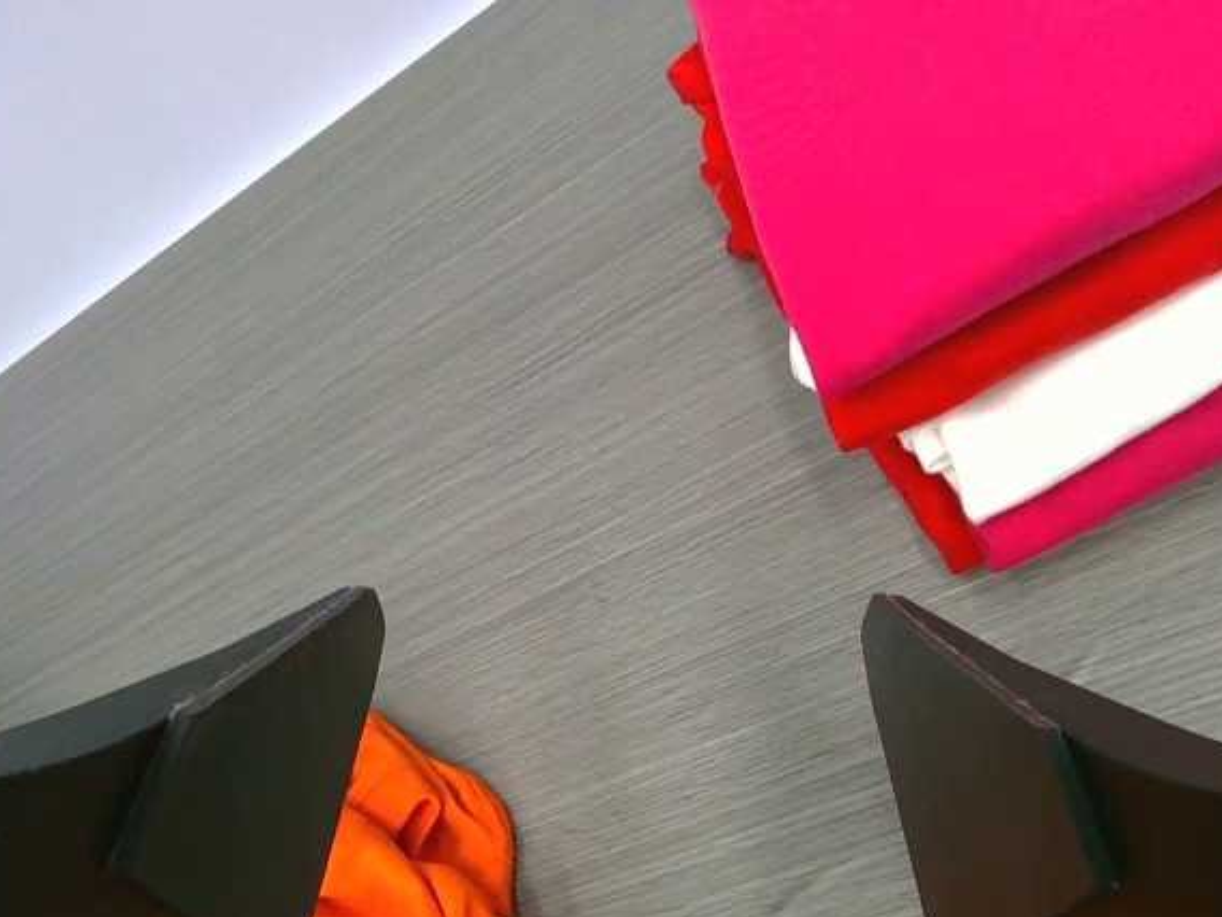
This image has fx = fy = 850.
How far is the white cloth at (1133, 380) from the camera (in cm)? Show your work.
True span: about 2.5 cm
Edges: (1108, 332), (1155, 424)
Span in pixels = sqrt((1155 - 1108)^2 + (424 - 332)^2) = 103 px
Distance = focal length * true span / span in pixels = 850 * 2.5 / 103 = 20.6 cm
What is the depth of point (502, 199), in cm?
46.0
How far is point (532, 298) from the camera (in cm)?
41.8
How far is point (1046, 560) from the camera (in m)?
0.259
